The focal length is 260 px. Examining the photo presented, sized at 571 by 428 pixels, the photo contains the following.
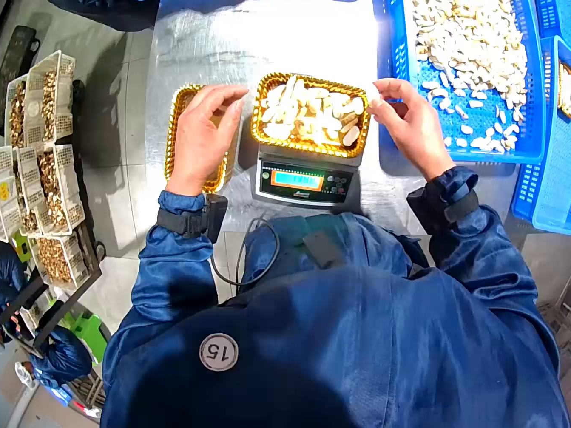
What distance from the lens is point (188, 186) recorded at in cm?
31.1

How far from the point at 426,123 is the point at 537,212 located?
1.703 feet

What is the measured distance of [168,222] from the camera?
31.4cm

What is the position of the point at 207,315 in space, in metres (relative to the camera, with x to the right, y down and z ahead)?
(-0.064, 0.081, 0.194)

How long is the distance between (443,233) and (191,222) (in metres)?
0.33

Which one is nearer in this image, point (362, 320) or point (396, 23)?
point (362, 320)

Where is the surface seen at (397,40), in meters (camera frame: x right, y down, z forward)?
(0.226, -0.375, 0.433)

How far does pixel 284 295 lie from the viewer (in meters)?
0.20

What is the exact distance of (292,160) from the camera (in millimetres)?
463

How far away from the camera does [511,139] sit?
0.48 meters

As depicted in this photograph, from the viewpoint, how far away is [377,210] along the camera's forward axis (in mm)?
570

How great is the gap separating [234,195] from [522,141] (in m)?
0.76

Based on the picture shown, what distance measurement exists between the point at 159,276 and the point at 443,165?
387 millimetres

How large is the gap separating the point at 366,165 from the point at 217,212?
13.46 inches

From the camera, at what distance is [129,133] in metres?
1.24

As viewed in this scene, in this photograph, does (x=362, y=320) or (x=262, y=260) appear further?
(x=262, y=260)

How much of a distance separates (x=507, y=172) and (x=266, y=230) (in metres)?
0.66

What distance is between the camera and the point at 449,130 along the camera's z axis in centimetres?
49.8

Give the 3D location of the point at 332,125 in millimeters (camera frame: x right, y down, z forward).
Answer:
(76, -150, 418)

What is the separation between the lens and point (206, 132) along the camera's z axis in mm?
295
